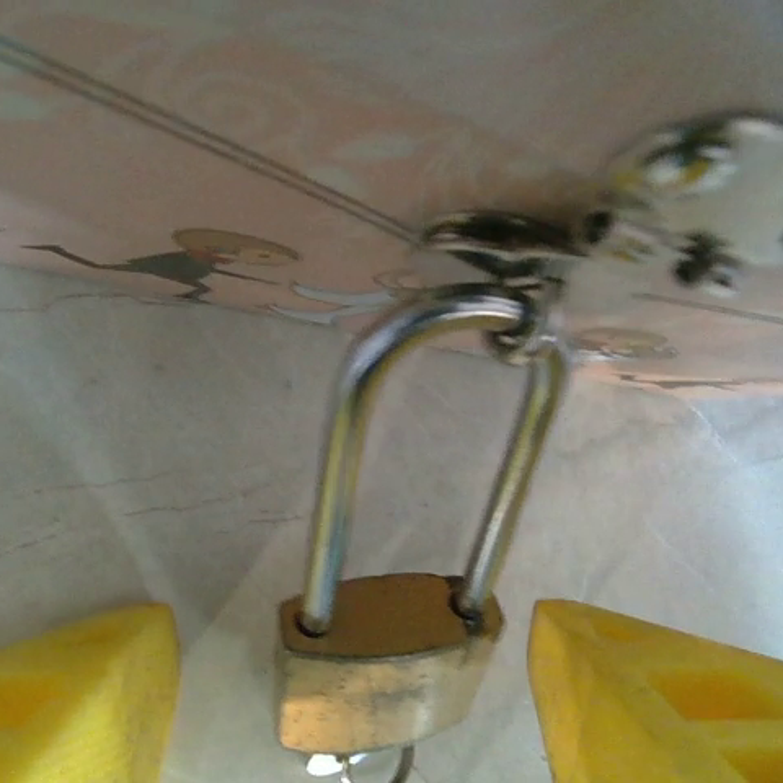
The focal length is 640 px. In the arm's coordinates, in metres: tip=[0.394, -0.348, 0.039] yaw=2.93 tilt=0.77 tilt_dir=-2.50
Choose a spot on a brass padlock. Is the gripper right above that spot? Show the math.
Brass padlock: pixel (380, 661)
Spot straight below the gripper: (351, 635)
Offset right in the image ≈ -0.004 m
Offset up in the image ≈ 0.000 m
Image right, in the arm's axes = (cos(yaw), sin(yaw)) = (cos(2.93), sin(2.93)) = (-0.978, 0.210)
Image up, in the arm's axes = (-sin(yaw), cos(yaw)) = (-0.210, -0.978)
Move = offset right × image right + offset up × image up = -0.004 × (-0.978, 0.210) + 0.000 × (-0.210, -0.978) = (0.004, -0.001) m
New position = tip + move = (0.394, -0.348) + (0.004, -0.001) = (0.398, -0.349) m
Distance to move = √(0.004² + (-0.001)²) = 0.004 m
Lined up (within 0.02 m)? 0.004 < 0.02, so yes
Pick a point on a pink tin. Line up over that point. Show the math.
Pink tin: pixel (243, 149)
Spot straight below the gripper: (351, 635)
Offset right in the image ≈ -0.034 m
Offset up in the image ≈ 0.048 m
Image right, in the arm's axes = (cos(yaw), sin(yaw)) = (cos(2.93), sin(2.93)) = (-0.978, 0.210)
Image up, in the arm's axes = (-sin(yaw), cos(yaw)) = (-0.210, -0.978)
Move = offset right × image right + offset up × image up = -0.034 × (-0.978, 0.210) + 0.048 × (-0.210, -0.978) = (0.023, -0.054) m
New position = tip + move = (0.394, -0.348) + (0.023, -0.054) = (0.417, -0.402) m
Distance to move = √(0.023² + (-0.054)²) = 0.059 m
Lined up to begin with (within 0.02 m)? 0.059 ≥ 0.02, so no
